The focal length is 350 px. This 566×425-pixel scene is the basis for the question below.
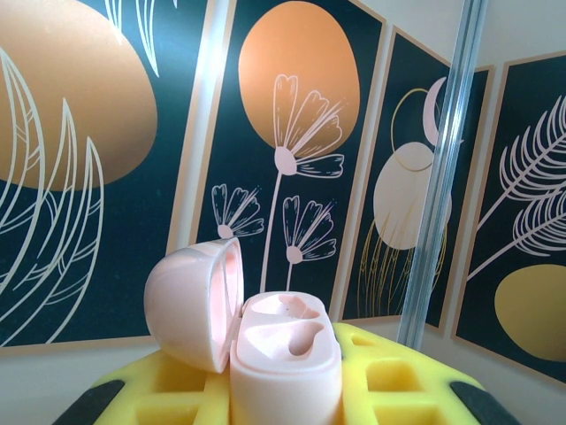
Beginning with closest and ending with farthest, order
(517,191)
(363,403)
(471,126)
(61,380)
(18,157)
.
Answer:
(363,403)
(18,157)
(61,380)
(517,191)
(471,126)

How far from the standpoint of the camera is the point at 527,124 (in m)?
0.717

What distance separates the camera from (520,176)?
28.24 inches

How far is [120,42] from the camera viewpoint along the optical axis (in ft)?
1.444

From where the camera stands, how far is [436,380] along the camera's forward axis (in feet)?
0.219

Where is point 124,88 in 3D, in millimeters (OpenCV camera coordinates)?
(-204, -162, 450)

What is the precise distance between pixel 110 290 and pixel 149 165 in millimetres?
180

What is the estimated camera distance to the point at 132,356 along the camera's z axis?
503mm

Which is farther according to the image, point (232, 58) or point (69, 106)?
point (232, 58)

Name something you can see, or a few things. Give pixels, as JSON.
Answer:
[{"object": "open pink case", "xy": [283, 354]}]

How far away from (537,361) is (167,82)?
0.810 m

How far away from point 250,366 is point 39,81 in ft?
1.544

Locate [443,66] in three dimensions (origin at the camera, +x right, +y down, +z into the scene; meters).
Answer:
(0.384, -0.349, 0.822)

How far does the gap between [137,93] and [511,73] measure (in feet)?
2.517

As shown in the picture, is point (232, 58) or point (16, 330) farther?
point (232, 58)

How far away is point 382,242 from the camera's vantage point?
2.569 feet

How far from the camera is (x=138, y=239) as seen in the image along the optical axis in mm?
488

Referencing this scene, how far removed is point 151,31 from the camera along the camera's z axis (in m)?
0.458
